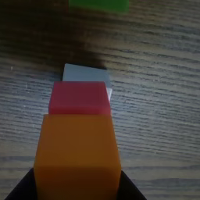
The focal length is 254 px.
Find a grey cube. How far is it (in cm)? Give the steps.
Pixel: (86, 74)
Opposite edges: (64, 67), (111, 84)
Size in pixels = √((111 − 64)² + (84 − 67)²) = 50 px
Real size ≈ 2.9 cm
Depth = focal length × real size / size in pixels = 254 × 2.9 / 50 = 14.7 cm
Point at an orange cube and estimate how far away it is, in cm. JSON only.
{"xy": [78, 157], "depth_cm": 8.1}
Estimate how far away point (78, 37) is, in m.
0.145
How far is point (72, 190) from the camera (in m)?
0.081
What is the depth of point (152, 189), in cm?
19.4
